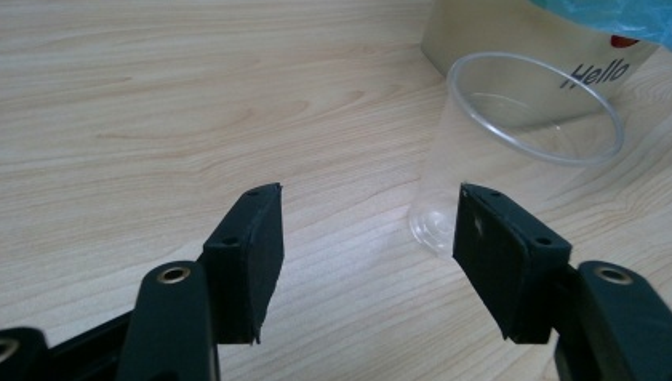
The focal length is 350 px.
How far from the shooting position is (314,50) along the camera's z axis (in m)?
0.314

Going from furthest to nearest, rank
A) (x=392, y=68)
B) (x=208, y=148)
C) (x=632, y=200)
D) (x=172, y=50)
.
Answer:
(x=392, y=68) > (x=172, y=50) > (x=632, y=200) > (x=208, y=148)

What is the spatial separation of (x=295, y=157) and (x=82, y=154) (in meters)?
0.127

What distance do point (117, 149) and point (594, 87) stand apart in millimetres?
356

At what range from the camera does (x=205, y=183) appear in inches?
8.13

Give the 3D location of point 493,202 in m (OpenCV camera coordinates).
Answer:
(0.041, 0.003, 0.090)

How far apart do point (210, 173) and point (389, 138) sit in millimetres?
127

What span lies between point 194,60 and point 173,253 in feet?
0.575

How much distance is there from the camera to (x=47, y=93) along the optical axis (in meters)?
0.233

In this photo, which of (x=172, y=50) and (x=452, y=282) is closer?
(x=452, y=282)

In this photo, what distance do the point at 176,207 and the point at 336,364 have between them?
119 millimetres

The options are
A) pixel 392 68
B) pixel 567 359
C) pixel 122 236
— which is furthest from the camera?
pixel 392 68

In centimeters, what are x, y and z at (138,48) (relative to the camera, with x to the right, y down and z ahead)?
(-15.9, -11.4, 27.8)

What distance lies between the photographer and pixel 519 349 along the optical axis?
172 mm

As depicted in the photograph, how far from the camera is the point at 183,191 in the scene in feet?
0.658

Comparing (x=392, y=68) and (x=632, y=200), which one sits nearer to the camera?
(x=632, y=200)

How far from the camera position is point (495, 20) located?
0.828ft

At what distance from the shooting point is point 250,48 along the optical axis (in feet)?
0.991

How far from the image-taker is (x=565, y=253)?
0.069m

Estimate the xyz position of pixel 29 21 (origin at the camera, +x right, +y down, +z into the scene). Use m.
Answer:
(-0.247, -0.136, 0.279)

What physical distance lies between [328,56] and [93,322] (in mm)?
260

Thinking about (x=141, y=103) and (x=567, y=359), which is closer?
(x=567, y=359)

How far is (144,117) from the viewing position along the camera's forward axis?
0.232 meters
